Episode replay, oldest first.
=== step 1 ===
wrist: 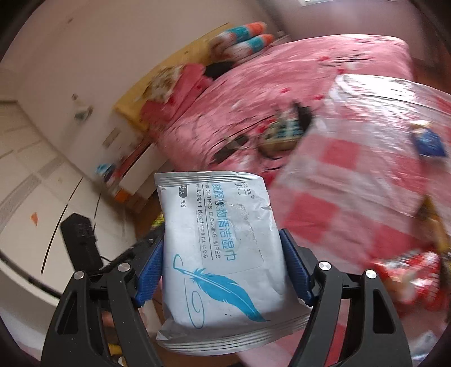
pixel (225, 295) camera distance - 0.08m
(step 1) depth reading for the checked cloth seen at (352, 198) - 0.17m
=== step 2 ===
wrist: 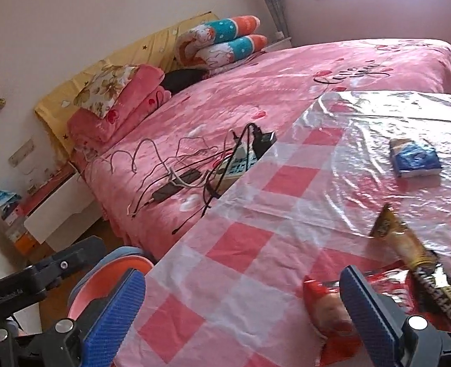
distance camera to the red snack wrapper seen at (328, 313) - 0.15m
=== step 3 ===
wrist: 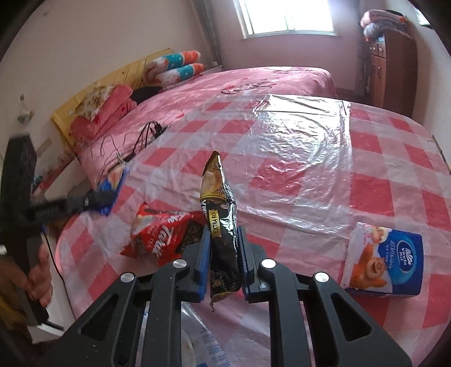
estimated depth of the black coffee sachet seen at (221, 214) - 0.11m
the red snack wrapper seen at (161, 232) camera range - 0.15m
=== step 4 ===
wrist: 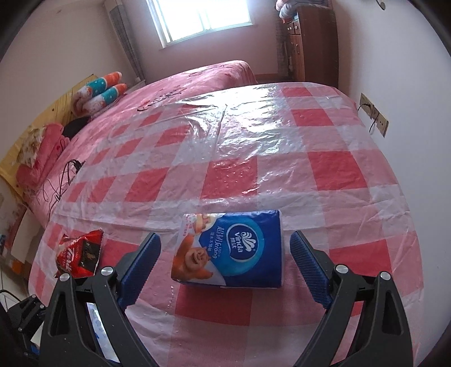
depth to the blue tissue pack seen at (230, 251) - 0.10m
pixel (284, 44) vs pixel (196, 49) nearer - Pixel (284, 44)
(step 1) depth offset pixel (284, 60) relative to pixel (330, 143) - 0.66m
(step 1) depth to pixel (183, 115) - 1.35m
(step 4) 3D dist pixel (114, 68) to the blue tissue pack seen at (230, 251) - 3.24m
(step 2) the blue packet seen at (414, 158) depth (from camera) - 0.23m
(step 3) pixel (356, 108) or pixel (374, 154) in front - Pixel (374, 154)
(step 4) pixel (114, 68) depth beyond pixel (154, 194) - 1.68m
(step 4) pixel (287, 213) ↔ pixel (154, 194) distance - 0.15m
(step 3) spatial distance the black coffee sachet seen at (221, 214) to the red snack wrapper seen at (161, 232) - 0.07m
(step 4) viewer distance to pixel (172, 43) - 1.87m
